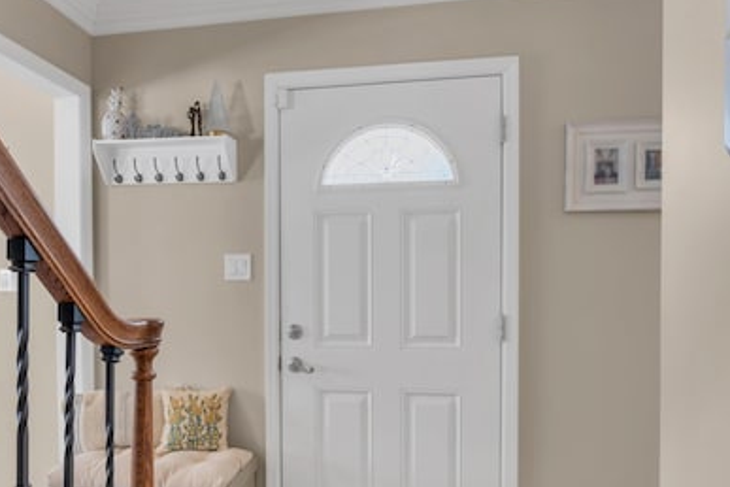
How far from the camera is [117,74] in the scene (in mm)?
2649

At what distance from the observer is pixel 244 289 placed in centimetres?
249

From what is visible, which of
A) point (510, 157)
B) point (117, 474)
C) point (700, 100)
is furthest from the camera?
point (510, 157)

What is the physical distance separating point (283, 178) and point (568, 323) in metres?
1.36

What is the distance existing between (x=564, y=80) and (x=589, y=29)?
0.22 m

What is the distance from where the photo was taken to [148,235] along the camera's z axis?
2.56 meters

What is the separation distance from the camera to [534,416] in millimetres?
2323

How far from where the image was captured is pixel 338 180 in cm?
248

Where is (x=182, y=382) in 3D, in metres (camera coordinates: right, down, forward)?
(-0.85, 0.64, 2.47)

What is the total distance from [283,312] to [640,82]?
1734mm

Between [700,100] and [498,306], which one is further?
[498,306]

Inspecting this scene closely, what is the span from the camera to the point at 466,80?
246 cm

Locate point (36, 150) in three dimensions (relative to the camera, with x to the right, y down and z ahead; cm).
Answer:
(-160, -45, 265)

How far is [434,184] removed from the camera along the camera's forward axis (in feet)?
7.96

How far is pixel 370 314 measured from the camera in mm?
2407

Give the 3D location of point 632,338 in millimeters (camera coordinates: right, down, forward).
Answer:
(1079, 396, 2325)

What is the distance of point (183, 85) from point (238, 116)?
1.00 ft

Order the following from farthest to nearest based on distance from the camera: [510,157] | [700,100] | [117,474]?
[510,157], [117,474], [700,100]

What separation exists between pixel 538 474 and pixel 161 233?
197 cm

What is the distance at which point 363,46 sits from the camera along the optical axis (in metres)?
2.53

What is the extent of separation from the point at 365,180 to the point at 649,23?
128 centimetres

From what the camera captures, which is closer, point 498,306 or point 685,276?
point 685,276

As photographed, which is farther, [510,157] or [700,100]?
[510,157]
